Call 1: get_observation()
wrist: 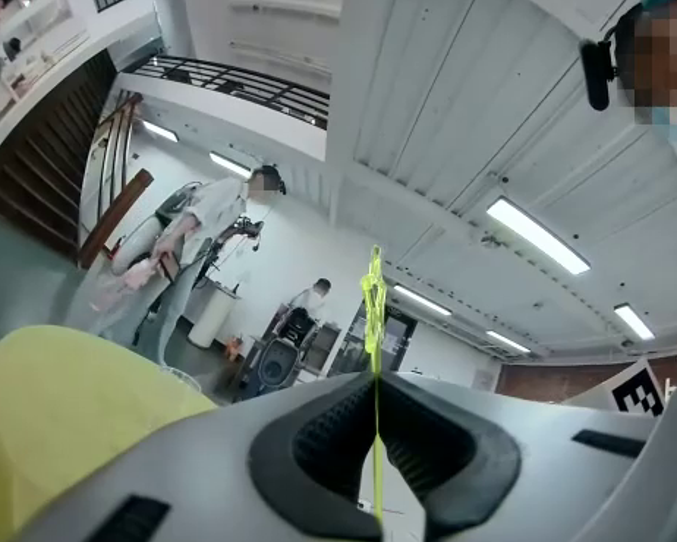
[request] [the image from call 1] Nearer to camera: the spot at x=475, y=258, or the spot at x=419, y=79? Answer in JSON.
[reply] {"estimate": "spot at x=419, y=79"}
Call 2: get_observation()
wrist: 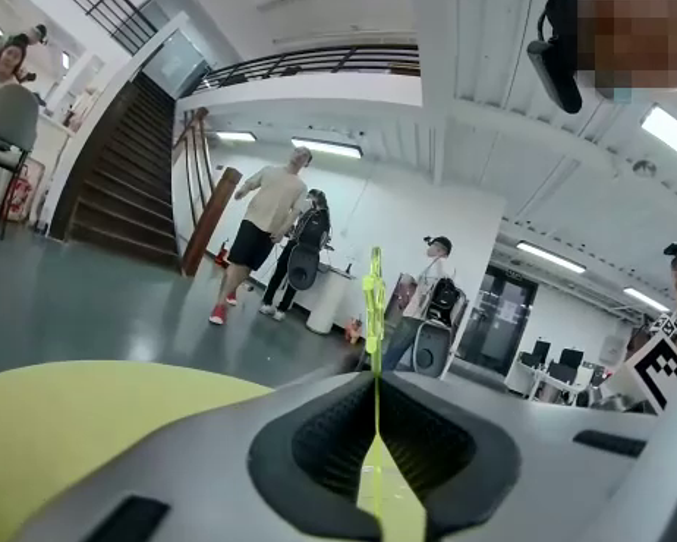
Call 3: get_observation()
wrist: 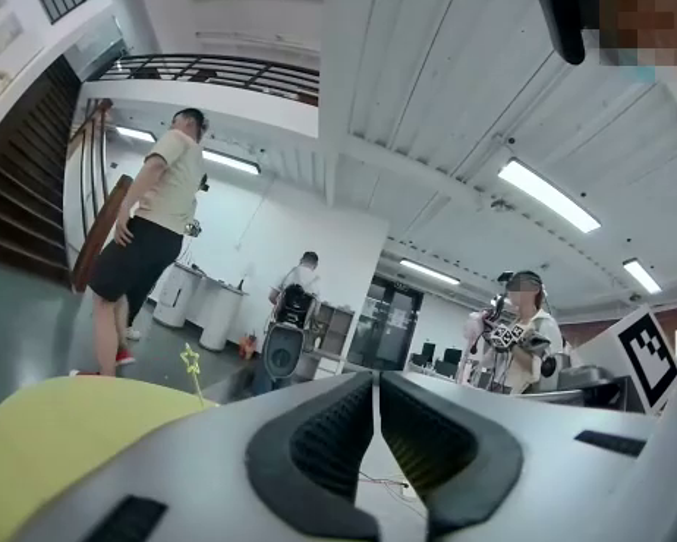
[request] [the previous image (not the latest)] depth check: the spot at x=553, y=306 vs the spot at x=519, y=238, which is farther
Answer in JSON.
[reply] {"estimate": "spot at x=553, y=306"}
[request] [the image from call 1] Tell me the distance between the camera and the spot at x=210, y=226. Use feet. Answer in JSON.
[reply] {"estimate_ft": 4.0}
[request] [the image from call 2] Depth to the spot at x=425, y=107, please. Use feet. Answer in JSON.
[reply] {"estimate_ft": 5.0}
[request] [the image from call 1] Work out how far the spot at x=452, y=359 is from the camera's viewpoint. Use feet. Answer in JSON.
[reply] {"estimate_ft": 15.0}
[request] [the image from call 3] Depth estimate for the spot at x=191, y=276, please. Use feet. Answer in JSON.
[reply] {"estimate_ft": 8.2}
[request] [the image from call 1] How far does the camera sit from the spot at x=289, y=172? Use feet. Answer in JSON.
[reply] {"estimate_ft": 9.9}
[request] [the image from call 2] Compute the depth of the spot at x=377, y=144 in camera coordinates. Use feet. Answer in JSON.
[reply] {"estimate_ft": 8.8}
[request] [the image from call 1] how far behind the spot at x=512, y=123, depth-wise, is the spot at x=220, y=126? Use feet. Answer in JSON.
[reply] {"estimate_ft": 4.4}
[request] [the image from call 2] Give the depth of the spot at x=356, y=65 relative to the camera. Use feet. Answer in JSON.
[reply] {"estimate_ft": 7.0}
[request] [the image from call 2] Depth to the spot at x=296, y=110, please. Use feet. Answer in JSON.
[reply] {"estimate_ft": 7.7}
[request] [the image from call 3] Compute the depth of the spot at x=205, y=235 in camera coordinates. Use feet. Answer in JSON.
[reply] {"estimate_ft": 9.7}
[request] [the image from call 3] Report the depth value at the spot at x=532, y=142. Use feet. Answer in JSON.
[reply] {"estimate_ft": 4.0}
